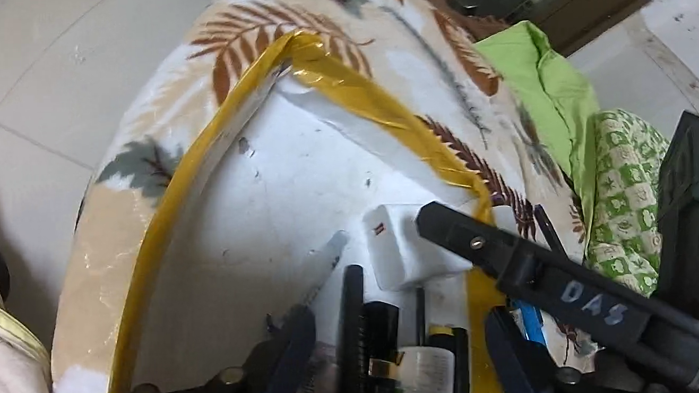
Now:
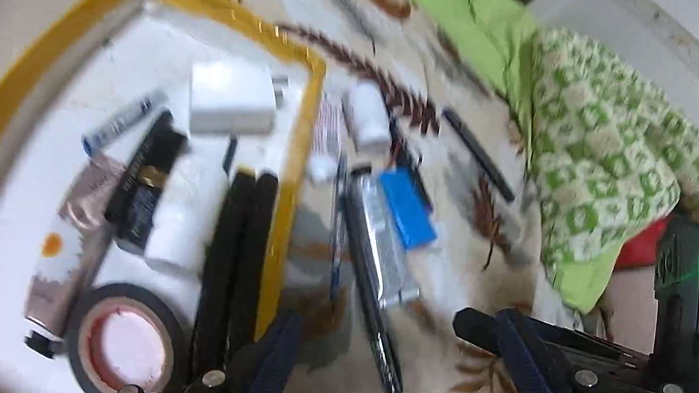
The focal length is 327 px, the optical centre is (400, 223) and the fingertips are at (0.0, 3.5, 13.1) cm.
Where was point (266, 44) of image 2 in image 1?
[434, 166]
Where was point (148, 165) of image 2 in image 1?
[376, 357]
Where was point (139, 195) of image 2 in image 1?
out of view
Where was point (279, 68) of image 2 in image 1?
[442, 192]
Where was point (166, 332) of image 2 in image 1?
out of view
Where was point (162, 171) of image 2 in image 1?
[388, 359]
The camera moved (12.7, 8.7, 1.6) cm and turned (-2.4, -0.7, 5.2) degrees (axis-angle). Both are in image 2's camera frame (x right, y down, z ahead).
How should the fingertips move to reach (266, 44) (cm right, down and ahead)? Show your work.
In image 1: (434, 166)
Lens distortion: too large to triangulate
Depth ~ 21.2 cm
Right of the camera ~ -10.4 cm
Down from the camera ~ -13.9 cm
Offset = (right, down, depth) - fingertips = (-10.4, -13.9, 21.2) - (0.0, 3.5, 13.1) = (-10.4, -17.4, 8.1) cm
If I closed now, would that point be between the fingertips? no
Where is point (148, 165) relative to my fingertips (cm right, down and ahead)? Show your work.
In image 1: (376, 357)
Lens distortion: too large to triangulate
Depth ~ 13.1 cm
Right of the camera ~ -13.1 cm
Down from the camera ~ -3.0 cm
Offset = (right, down, depth) - fingertips = (-13.1, -3.0, 13.1) - (0.0, 3.5, 13.1) = (-13.1, -6.5, 0.0) cm
If I closed now, would that point be between the fingertips? no
